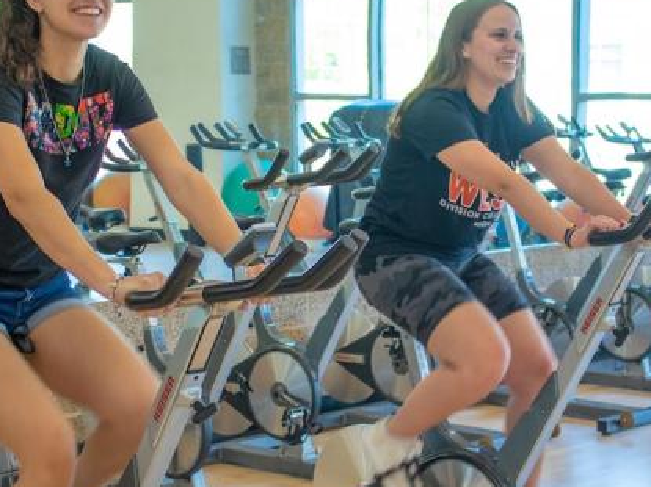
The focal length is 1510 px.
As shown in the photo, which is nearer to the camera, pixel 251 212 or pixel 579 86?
pixel 251 212

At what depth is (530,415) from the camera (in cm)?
361

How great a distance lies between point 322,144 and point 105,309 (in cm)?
98

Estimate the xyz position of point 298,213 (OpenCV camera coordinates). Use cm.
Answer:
(-12, -14, 703)

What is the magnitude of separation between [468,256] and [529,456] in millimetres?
528

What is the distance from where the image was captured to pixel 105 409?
2882mm

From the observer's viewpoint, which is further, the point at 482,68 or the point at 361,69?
the point at 361,69

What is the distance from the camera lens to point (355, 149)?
6014mm

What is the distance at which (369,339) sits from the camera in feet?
18.4

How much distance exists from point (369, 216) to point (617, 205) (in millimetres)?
612

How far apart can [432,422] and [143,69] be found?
3.37m

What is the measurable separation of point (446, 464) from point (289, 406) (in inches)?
63.3

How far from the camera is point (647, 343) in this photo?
6490 mm

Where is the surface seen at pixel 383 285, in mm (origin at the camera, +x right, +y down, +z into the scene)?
(141, 103, 3649)

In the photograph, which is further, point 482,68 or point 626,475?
point 626,475

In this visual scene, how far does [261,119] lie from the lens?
7350 millimetres

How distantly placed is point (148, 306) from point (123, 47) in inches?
159

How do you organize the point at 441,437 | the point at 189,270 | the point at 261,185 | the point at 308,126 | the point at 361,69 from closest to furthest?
the point at 189,270, the point at 441,437, the point at 261,185, the point at 308,126, the point at 361,69

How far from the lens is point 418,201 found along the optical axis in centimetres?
367

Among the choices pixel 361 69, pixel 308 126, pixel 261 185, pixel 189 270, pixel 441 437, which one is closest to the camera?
pixel 189 270

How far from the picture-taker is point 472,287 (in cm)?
373

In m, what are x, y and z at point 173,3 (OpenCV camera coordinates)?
(-0.65, -1.03, 6.49)

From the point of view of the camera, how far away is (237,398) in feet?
16.8
